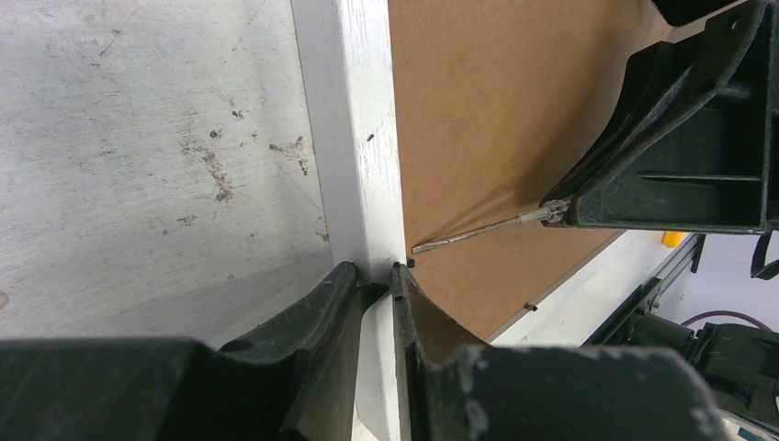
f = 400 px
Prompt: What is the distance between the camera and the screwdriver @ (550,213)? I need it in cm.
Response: about 18.6 centimetres

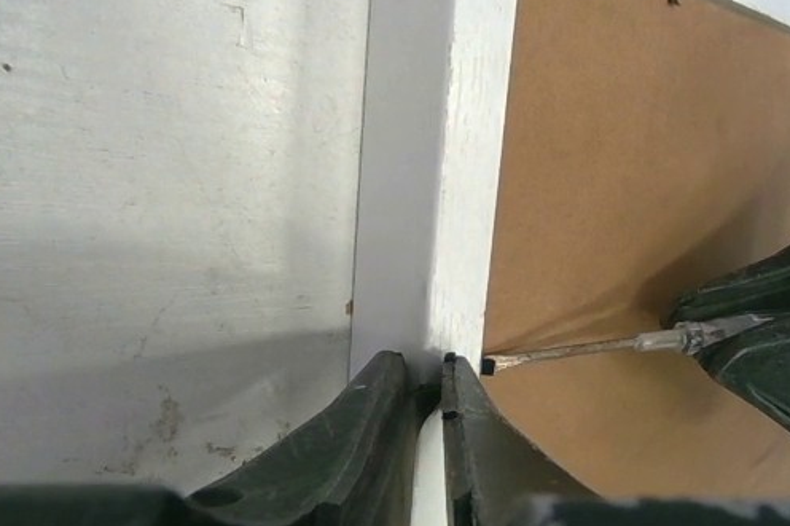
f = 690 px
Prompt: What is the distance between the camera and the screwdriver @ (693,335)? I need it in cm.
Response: about 21.3 centimetres

